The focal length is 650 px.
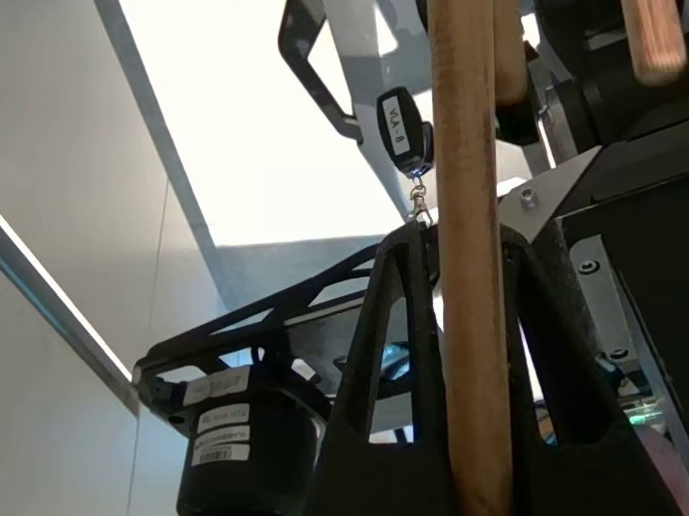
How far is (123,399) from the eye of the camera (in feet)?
2.186

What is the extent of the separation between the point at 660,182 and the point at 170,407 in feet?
1.108

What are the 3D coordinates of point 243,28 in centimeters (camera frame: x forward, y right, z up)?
(82.4, -12.4, 28.5)

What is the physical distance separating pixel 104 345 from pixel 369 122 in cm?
33.8

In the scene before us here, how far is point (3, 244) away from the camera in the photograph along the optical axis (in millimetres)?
492

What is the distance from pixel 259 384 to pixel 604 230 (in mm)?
226

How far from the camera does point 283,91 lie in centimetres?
90.9

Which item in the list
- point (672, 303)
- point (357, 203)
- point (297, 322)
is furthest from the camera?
point (357, 203)

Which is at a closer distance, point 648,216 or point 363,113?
point 648,216

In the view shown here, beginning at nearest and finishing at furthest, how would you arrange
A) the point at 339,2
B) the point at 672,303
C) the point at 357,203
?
the point at 672,303 < the point at 339,2 < the point at 357,203

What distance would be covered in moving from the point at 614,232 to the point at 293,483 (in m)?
0.238

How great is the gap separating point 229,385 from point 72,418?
0.709 feet

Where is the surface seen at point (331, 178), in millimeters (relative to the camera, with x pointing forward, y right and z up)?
(1061, -21, 128)

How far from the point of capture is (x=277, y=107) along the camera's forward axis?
0.931 meters

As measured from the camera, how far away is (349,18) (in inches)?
21.85

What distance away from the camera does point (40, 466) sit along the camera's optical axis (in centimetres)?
49.6

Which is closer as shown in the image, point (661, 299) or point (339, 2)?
point (661, 299)

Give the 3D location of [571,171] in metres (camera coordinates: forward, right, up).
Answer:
(0.353, 0.126, 0.048)

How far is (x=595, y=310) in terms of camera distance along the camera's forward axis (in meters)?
0.366

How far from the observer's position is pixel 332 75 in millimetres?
636

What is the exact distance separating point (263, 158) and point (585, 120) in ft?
2.232

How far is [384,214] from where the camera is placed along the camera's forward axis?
115.2cm

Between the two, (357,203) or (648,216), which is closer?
(648,216)
